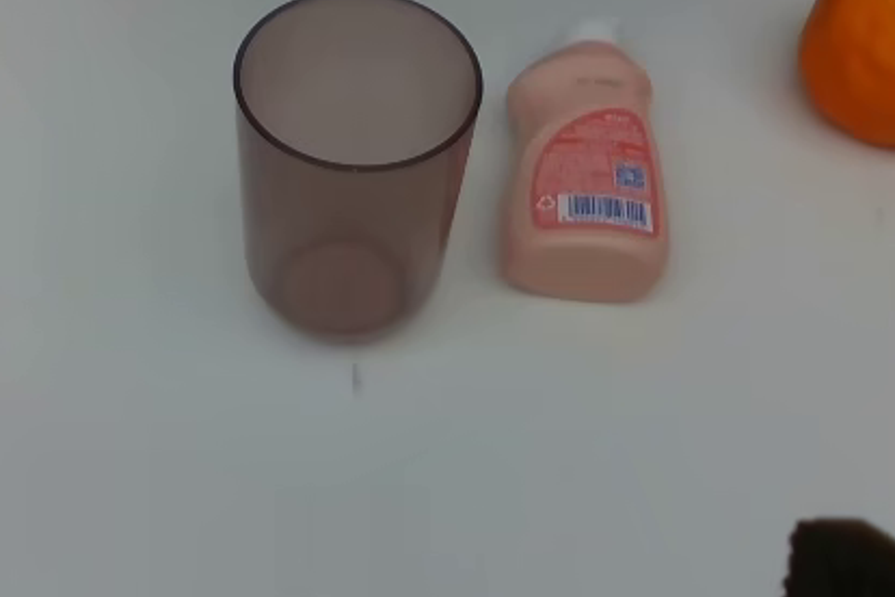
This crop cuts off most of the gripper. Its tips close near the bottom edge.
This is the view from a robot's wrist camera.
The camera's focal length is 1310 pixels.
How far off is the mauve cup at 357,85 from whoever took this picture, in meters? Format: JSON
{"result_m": 0.376}
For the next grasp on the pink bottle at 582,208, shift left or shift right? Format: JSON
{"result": "right"}
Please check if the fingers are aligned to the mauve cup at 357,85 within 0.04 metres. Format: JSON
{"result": true}
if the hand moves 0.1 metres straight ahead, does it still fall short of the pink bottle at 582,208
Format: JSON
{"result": true}
